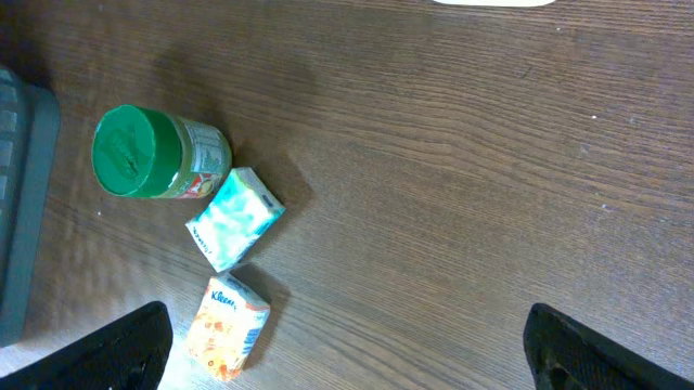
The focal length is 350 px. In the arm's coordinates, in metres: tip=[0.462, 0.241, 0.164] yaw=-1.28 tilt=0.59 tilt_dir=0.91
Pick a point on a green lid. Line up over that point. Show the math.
Green lid: pixel (136, 150)
Where the gripper would land: (429, 253)
Gap right in the image: about -0.190 m
Gap up in the image: about 0.072 m
Image right, in the arm's axes = (cos(yaw), sin(yaw)) = (cos(-1.28), sin(-1.28)) = (0.287, -0.958)
Image up, in the arm's axes = (-sin(yaw), cos(yaw)) = (0.958, 0.287)
Move = gap right * image right + gap up * image up = -0.190 * (0.287, -0.958) + 0.072 * (0.958, 0.287) = (0.014, 0.203) m
New position = tip + move = (0.462, 0.241) + (0.014, 0.203) = (0.476, 0.444) m
Distance to move = sqrt(0.014^2 + 0.203^2) = 0.203 m
Already lined up (within 0.02 m)? 0.203 >= 0.02, so no
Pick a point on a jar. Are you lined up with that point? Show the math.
Jar: pixel (159, 153)
Where the gripper would land: (429, 253)
Gap right in the image: about -0.172 m
Gap up in the image: about 0.068 m
Image right, in the arm's axes = (cos(yaw), sin(yaw)) = (cos(-1.28), sin(-1.28)) = (0.287, -0.958)
Image up, in the arm's axes = (-sin(yaw), cos(yaw)) = (0.958, 0.287)
Move = gap right * image right + gap up * image up = -0.172 * (0.287, -0.958) + 0.068 * (0.958, 0.287) = (0.016, 0.184) m
New position = tip + move = (0.462, 0.241) + (0.016, 0.184) = (0.478, 0.425) m
Distance to move = sqrt(0.016^2 + 0.184^2) = 0.185 m
Lined up (within 0.02 m)? 0.185 >= 0.02, so no
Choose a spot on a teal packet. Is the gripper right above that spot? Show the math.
Teal packet: pixel (244, 210)
Where the gripper would land: (429, 253)
Gap right in the image: about -0.137 m
Gap up in the image: about 0.030 m
Image right, in the arm's axes = (cos(yaw), sin(yaw)) = (cos(-1.28), sin(-1.28)) = (0.287, -0.958)
Image up, in the arm's axes = (-sin(yaw), cos(yaw)) = (0.958, 0.287)
Move = gap right * image right + gap up * image up = -0.137 * (0.287, -0.958) + 0.030 * (0.958, 0.287) = (-0.011, 0.140) m
New position = tip + move = (0.462, 0.241) + (-0.011, 0.140) = (0.451, 0.381) m
Distance to move = sqrt((-0.011)^2 + 0.140^2) = 0.140 m
Lined up (within 0.02 m)? 0.140 >= 0.02, so no
